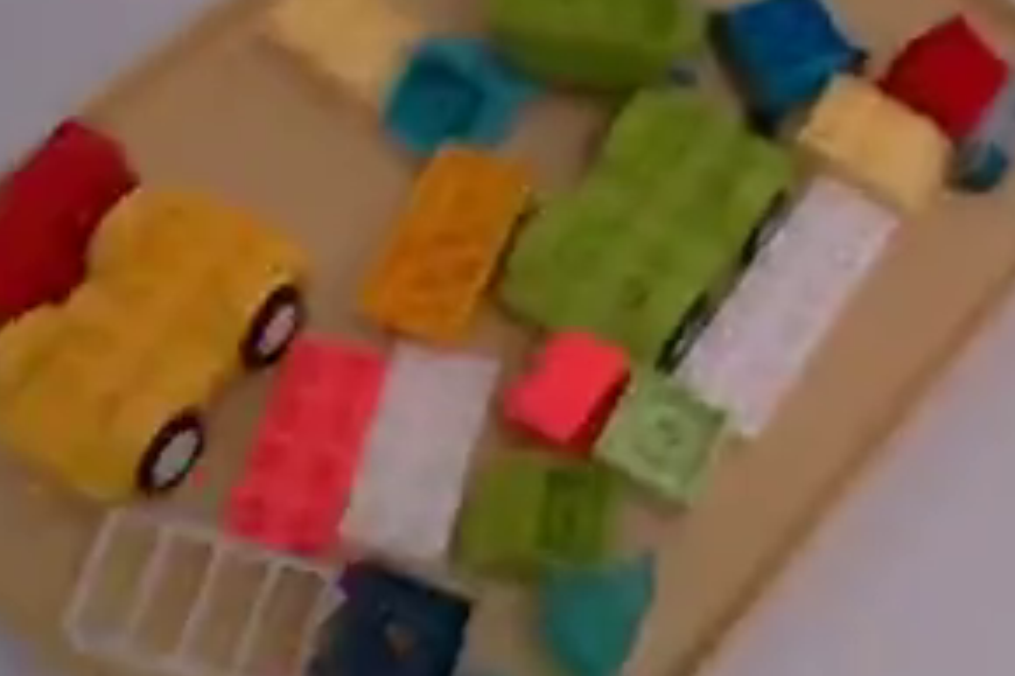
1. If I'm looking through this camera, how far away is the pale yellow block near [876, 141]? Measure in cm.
Measured from the camera, the pale yellow block near [876, 141] is 44.6 cm away.
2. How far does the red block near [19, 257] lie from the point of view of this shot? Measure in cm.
The range from the camera to the red block near [19, 257] is 39.6 cm.
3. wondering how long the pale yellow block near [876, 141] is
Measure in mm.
In real life, the pale yellow block near [876, 141] is about 50 mm long.
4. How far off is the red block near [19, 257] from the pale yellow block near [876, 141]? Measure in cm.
The straight-line distance between the pale yellow block near [876, 141] and the red block near [19, 257] is 26.6 cm.
